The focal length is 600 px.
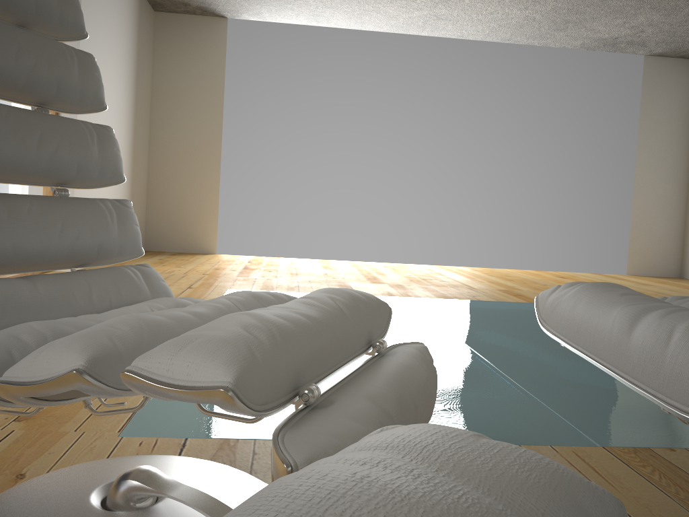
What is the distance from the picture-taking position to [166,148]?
6.17 metres

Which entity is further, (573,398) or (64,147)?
(573,398)

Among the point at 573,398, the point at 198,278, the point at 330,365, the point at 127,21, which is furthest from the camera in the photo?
the point at 127,21

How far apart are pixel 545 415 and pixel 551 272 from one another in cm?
508

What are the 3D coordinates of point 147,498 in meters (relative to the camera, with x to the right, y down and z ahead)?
(-0.30, 0.39, 0.91)

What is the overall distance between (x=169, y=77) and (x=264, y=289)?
332 cm

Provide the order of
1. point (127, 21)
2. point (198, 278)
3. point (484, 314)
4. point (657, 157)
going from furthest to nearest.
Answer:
1. point (657, 157)
2. point (127, 21)
3. point (198, 278)
4. point (484, 314)

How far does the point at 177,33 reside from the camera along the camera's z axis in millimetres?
6119

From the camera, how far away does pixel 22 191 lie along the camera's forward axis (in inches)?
143

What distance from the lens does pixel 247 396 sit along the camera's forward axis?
56 centimetres

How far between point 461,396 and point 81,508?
1147 millimetres

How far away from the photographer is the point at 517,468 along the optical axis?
22 centimetres

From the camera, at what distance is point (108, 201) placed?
115cm

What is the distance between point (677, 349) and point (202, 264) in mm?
4778

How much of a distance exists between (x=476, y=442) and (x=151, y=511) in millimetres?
783

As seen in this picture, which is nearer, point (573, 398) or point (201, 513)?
point (201, 513)

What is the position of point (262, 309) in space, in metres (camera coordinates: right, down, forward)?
(-0.10, 0.09, 0.74)

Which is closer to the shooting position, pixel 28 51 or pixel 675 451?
pixel 28 51

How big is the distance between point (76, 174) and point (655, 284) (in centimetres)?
586

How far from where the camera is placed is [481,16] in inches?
223

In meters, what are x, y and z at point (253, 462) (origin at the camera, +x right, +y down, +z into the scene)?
(-0.19, 0.45, 1.21)

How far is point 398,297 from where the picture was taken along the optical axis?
12.4ft

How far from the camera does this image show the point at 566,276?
20.0ft
